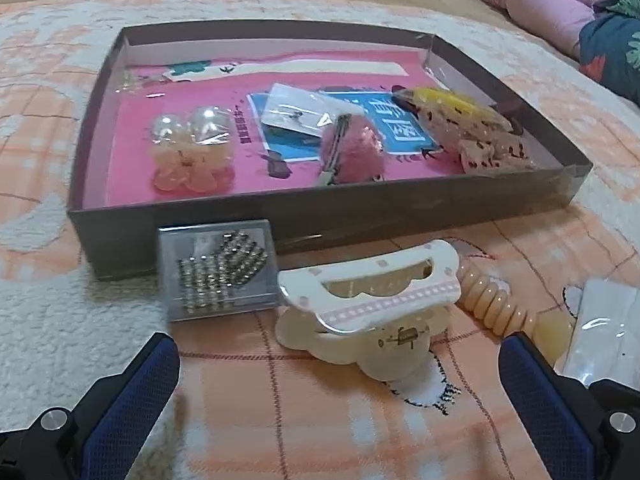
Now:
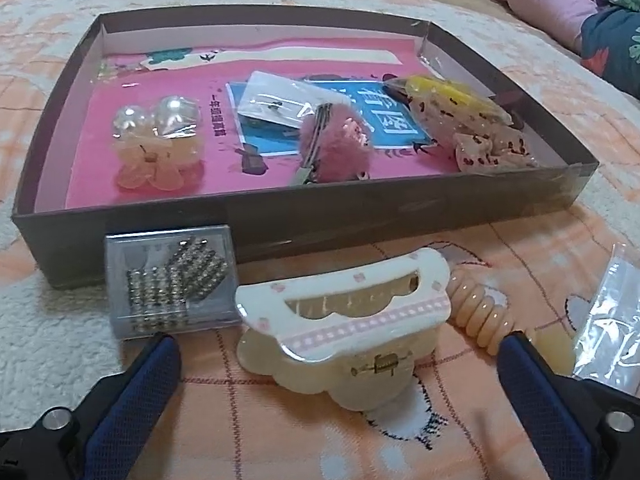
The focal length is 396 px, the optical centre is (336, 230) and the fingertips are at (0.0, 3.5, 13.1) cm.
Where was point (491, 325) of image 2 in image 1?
[495, 308]
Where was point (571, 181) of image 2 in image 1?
[566, 181]
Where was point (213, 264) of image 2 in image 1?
[254, 254]
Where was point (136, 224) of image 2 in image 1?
[183, 219]
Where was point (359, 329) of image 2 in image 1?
[384, 306]
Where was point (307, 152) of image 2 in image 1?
[328, 157]
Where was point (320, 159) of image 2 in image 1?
[341, 163]
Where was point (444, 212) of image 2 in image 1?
[451, 211]
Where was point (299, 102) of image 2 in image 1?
[318, 112]
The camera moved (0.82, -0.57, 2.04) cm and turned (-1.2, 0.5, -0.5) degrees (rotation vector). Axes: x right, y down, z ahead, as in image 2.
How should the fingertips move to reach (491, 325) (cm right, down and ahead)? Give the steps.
Same point in image 1: (495, 308)
Lens distortion: too large to triangulate
Depth by eye ≈ 14.0 cm
Right of the camera ≈ 5.9 cm
Down from the camera ≈ 3.7 cm
Offset = (right, down, depth) − fingertips = (5.9, 3.7, 14.0) − (0.0, 3.5, 13.1) = (5.9, 0.2, 0.9) cm
Would closing now pinch that exact spot? no
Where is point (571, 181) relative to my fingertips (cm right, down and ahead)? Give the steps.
Same point in image 1: (566, 181)
Lens distortion: too large to triangulate
Depth by eye ≈ 20.4 cm
Right of the camera ≈ 13.9 cm
Down from the camera ≈ -2.9 cm
Offset = (right, down, depth) − fingertips = (13.9, -2.9, 20.4) − (0.0, 3.5, 13.1) = (13.9, -6.4, 7.3) cm
Would closing now pinch that exact spot? no
